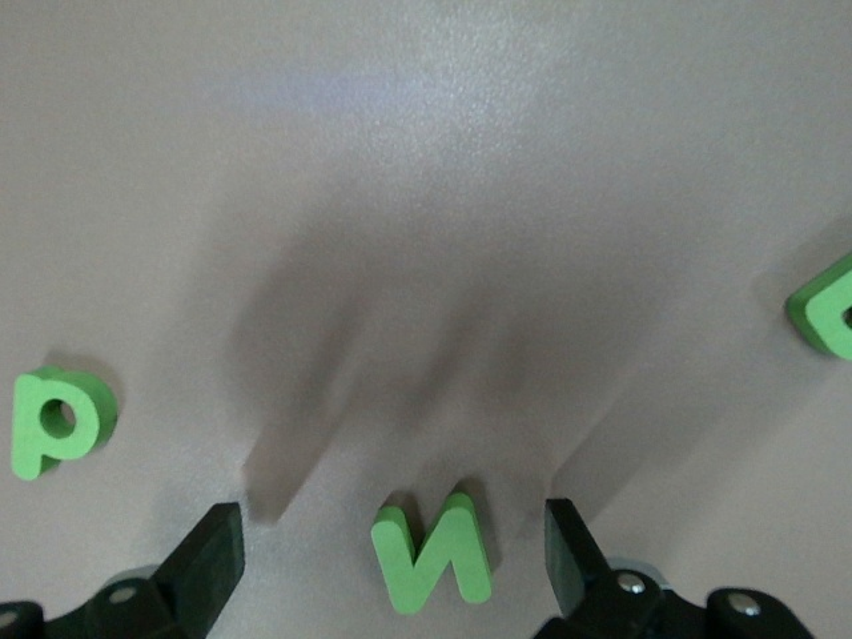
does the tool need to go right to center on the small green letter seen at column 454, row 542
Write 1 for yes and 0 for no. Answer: 1
